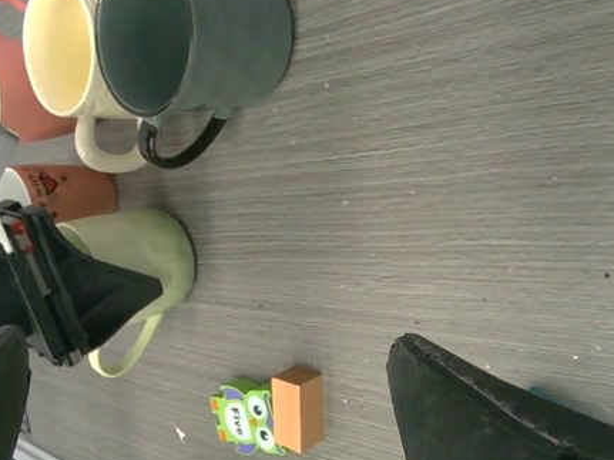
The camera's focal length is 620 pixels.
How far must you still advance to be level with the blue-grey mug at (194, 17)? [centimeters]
21.4
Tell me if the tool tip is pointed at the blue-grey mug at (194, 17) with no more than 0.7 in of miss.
no
